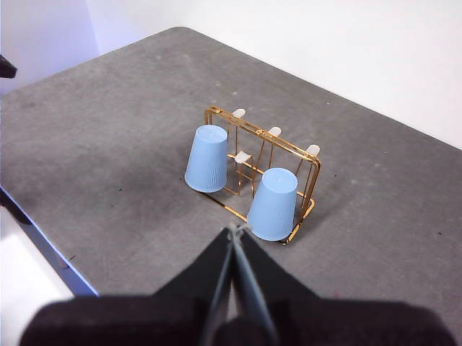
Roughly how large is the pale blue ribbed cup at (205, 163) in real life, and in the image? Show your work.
Real size ≈ 12.0 cm
Opposite edges: (205, 192), (207, 125)
Size in the image = sqrt((207 - 205)^2 + (192 - 125)^2) = 67 px
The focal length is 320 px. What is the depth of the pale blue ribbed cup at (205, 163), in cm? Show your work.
Distance = focal length * real size / size in the image = 320 * 12.0 / 67 = 57.3 cm
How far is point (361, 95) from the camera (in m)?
0.875
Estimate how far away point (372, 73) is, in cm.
82.3
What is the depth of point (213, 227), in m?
0.607
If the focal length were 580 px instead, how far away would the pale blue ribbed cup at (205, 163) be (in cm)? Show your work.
Distance = focal length * real size / size in the image = 580 * 12.0 / 67 = 103.9 cm
